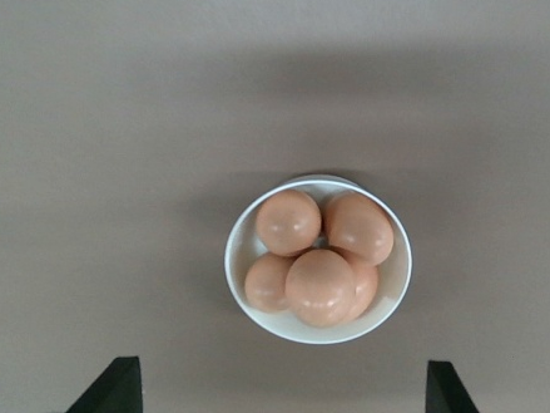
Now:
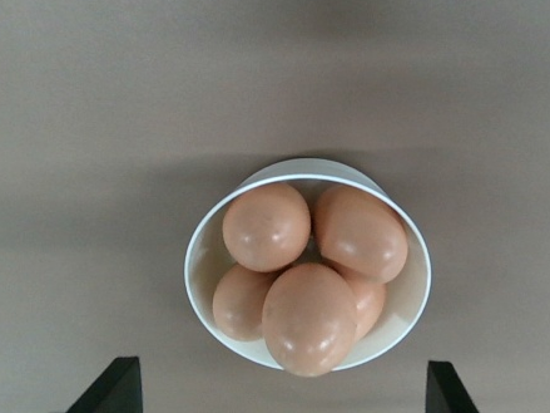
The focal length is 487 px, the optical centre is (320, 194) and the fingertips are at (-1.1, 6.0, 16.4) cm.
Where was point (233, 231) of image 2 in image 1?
[265, 222]
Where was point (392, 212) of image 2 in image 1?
[383, 211]
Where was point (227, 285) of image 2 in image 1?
[257, 268]
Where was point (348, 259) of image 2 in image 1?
[349, 245]
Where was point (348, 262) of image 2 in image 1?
[349, 247]
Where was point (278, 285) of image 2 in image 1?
[298, 262]
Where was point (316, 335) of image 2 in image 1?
[326, 296]
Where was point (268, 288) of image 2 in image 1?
[289, 267]
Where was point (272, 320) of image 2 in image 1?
[294, 286]
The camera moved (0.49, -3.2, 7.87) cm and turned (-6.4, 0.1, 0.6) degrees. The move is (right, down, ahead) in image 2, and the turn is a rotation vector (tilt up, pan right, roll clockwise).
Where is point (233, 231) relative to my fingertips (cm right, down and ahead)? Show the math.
In image 1: (265, 222)
Lens distortion: small
With the camera's turn undone = (265, 222) rotated by (6.4, -0.1, -0.6) degrees = (264, 168)
Parallax in y = 168 - 231 = -63 px
Pixels from centre = 168 - 194 = -26 px
Depth = (focal length * move down - pixels from centre * move ahead) / parallax = (487 * (-3.2) - (-26) * 7.87) / (-63) = (-1558.4 - (-204.62)) / (-63) = -1353.78 / (-63) = 21.5 cm
Right of the camera = (x - centre x) * depth / focal length = (233 - 320) * 21.5 / 487 = -3.8 cm
Down from the camera = (y - centre y) * depth / focal length = (231 - 194) * 21.5 / 487 = 1.6 cm
From the fingertips = (right, down, depth) - fingertips = (-3.8, 1.6, 21.5) - (-1.1, 6.0, 16.4) = (-2.7, -4.4, 5.1) cm
Between the fingers? no
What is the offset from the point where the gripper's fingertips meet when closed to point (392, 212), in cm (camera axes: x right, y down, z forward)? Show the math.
In image 1: (383, 211)
Lens distortion: small
With the camera's turn undone = (383, 211) rotated by (6.4, -0.1, -0.6) degrees = (382, 156)
Parallax in y = 156 - 212 = -56 px
Pixels from centre = 156 - 194 = -38 px
Depth = (focal length * move down - pixels from centre * move ahead) / parallax = (487 * (-3.2) - (-38) * 7.87) / (-56) = (-1558.4 - (-299.06)) / (-56) = -1259.34 / (-56) = 22.5 cm
Right of the camera = (x - centre x) * depth / focal length = (392 - 320) * 22.5 / 487 = 3.3 cm
Down from the camera = (y - centre y) * depth / focal length = (212 - 194) * 22.5 / 487 = 0.8 cm
From the fingertips = (right, down, depth) - fingertips = (3.3, 0.8, 22.5) - (-1.1, 6.0, 16.4) = (4.4, -5.2, 6.1) cm
Between the fingers? no
